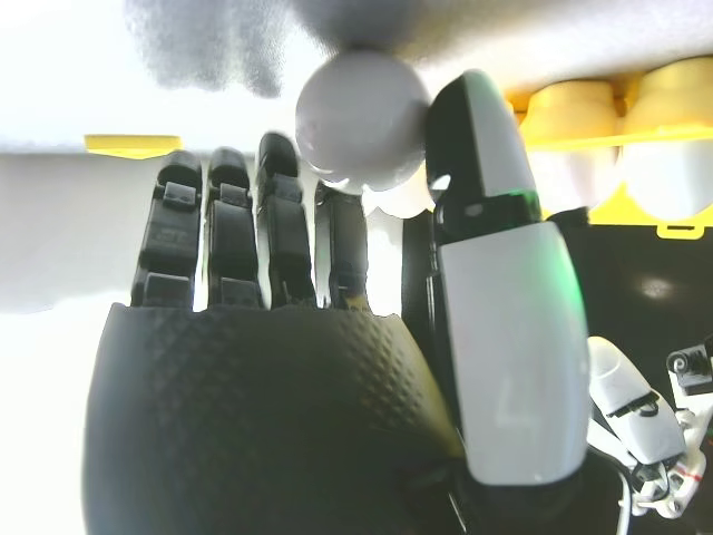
Prompt: What's the distance from my viewpoint to pixel x=667, y=171, in inches? Roughly is fine.
Response: About 5 inches.

Prompt: Camera-to-pixel x=78, y=130 range, in inches? Roughly is fine.
Response: About 8 inches.

Prompt: Which is closer to where the photo was taken from, pixel x=612, y=181 or pixel x=632, y=68?
Response: Pixel x=632, y=68.

